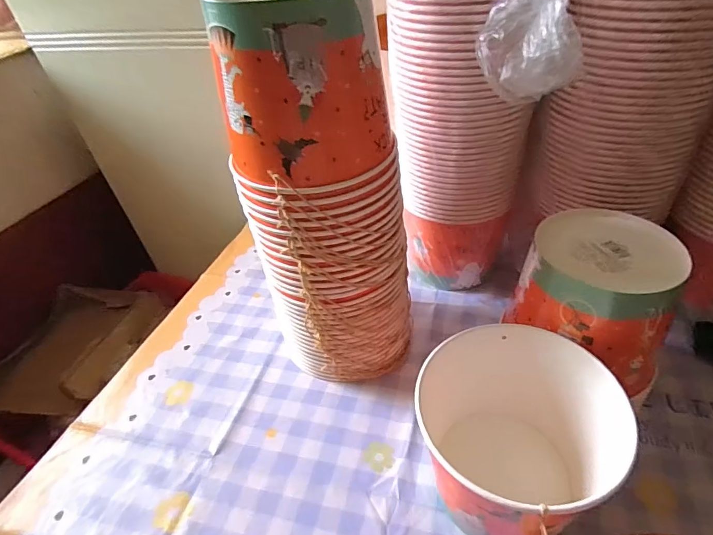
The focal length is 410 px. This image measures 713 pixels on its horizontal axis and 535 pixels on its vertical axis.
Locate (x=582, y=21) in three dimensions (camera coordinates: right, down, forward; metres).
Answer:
(0.215, -0.233, 0.380)

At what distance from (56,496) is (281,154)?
0.429 metres

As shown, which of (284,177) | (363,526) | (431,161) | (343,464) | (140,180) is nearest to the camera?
(284,177)

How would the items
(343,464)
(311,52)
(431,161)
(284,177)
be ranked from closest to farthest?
(311,52) → (284,177) → (343,464) → (431,161)

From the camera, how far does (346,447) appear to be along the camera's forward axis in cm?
44.8

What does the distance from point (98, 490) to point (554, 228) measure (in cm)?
54.1

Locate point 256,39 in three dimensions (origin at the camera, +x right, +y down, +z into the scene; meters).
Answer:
(-0.070, -0.161, 0.297)

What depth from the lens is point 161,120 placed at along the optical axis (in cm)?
102.7

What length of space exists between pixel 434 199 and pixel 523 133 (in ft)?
0.415

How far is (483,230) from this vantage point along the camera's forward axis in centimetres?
55.2

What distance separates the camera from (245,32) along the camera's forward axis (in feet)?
0.973

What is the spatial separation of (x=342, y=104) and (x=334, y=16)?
58 millimetres

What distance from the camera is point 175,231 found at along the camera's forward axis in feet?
3.745

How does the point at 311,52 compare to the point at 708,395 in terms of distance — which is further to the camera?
the point at 708,395

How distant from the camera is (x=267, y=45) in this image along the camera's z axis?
298 millimetres

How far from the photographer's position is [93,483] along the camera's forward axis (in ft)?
1.484

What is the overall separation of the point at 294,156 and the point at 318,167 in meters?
0.021

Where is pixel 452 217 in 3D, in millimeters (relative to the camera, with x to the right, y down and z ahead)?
(126, -66, 534)

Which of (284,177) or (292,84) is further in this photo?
(284,177)

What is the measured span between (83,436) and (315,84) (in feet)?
1.573

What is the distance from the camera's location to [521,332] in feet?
1.260

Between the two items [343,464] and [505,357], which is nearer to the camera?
[505,357]

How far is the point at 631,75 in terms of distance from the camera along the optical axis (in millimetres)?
375
